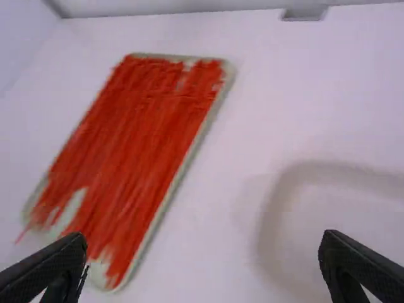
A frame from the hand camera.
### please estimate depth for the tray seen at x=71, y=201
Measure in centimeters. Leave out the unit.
39.8

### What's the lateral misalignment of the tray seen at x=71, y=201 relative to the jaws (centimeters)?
left: 21.4

